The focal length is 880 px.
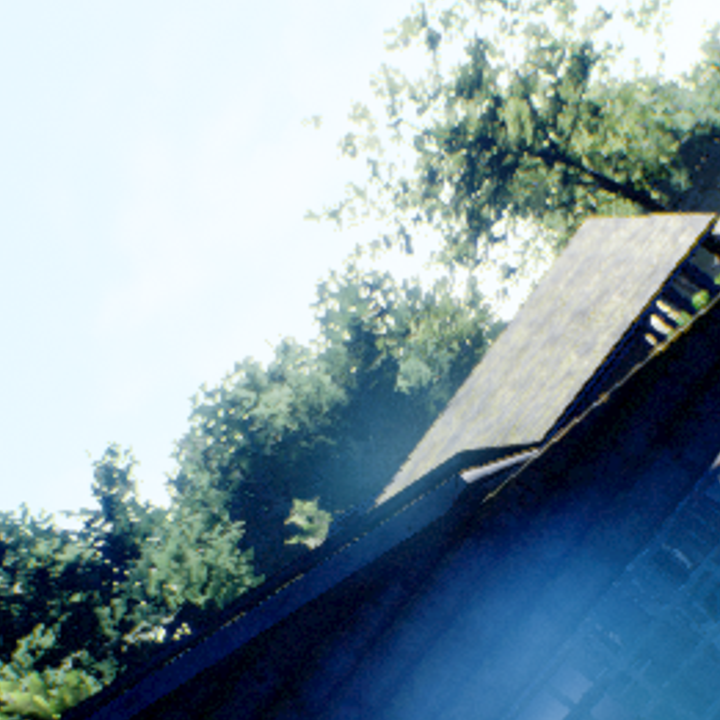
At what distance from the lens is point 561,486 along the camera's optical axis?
166 inches

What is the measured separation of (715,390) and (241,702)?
3174 mm

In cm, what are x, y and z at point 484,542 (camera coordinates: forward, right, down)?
(427, 62, 91)

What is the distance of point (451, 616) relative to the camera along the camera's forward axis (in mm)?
4279

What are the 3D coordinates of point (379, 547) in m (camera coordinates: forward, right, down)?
(4.38, 0.10, 0.95)

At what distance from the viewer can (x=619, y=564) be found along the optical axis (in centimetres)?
411

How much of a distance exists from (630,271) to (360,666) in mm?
12199

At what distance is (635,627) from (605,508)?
1330 mm

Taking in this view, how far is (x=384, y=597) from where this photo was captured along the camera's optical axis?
437 cm

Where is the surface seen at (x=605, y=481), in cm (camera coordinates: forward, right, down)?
(416, 119, 59)

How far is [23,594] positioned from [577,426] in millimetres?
49388

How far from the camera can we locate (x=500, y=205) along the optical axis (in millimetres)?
49139

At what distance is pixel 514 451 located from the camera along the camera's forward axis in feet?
26.9

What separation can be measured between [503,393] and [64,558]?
37.5 metres

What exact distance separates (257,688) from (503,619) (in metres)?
1.66

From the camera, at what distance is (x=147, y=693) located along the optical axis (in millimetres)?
4601

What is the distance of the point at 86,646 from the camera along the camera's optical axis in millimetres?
44739

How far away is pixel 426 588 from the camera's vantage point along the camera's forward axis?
4.32 meters
